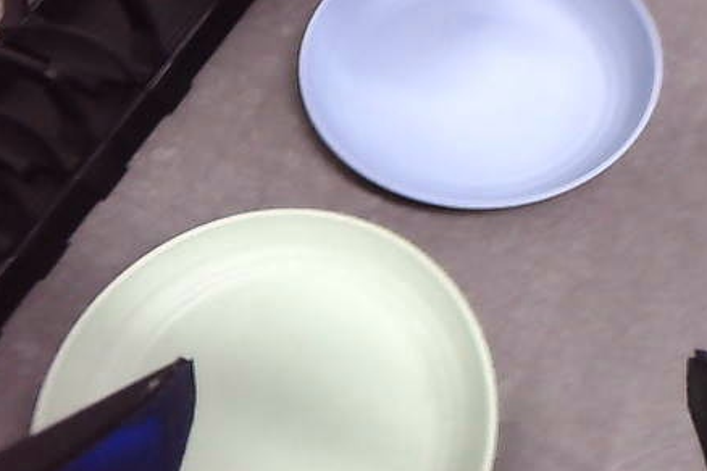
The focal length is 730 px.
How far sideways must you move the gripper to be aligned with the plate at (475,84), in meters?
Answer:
Right 0.019m.
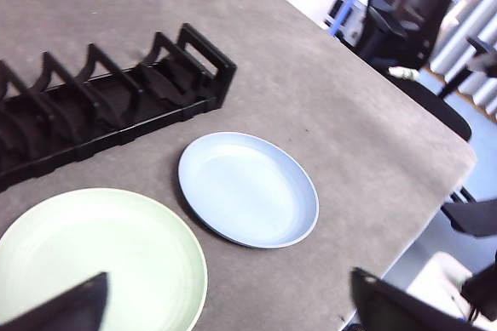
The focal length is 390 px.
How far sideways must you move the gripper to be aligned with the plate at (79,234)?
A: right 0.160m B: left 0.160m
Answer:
B
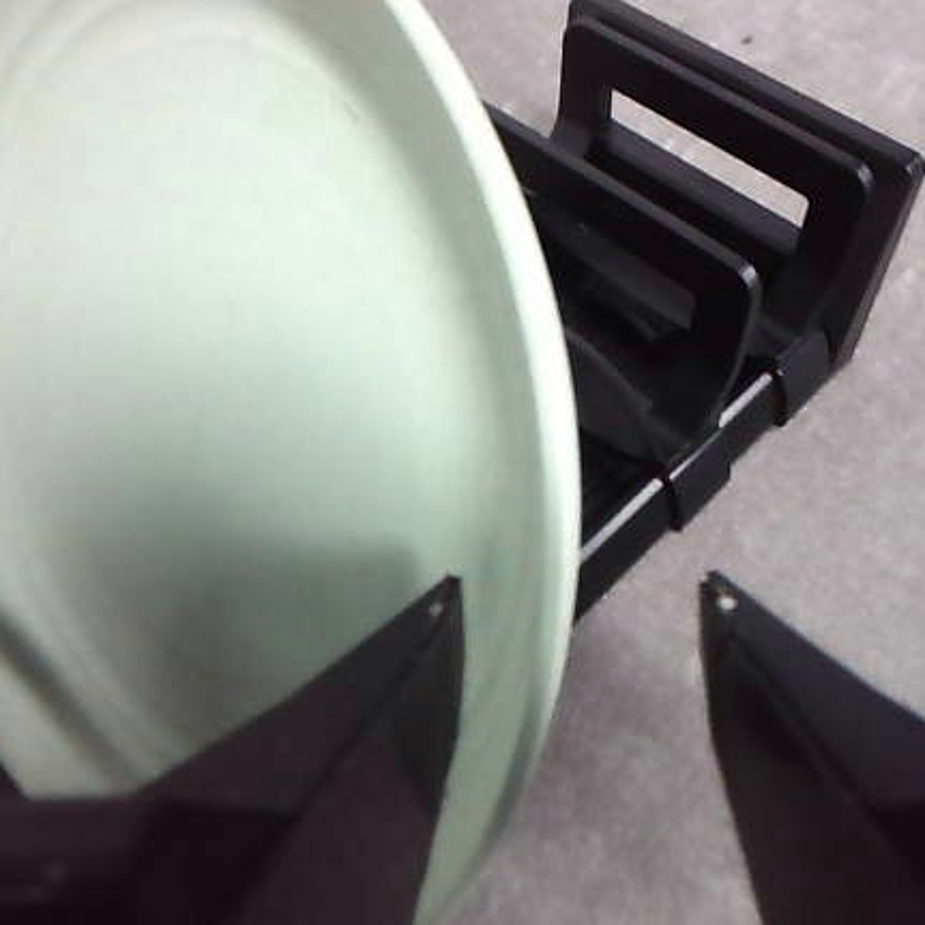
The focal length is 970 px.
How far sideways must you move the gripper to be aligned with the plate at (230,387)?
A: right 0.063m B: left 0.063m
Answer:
B
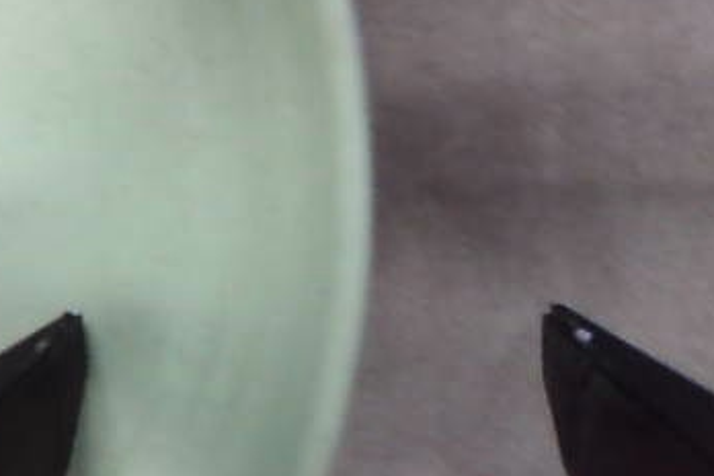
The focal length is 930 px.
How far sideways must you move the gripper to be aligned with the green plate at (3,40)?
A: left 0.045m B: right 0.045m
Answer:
A
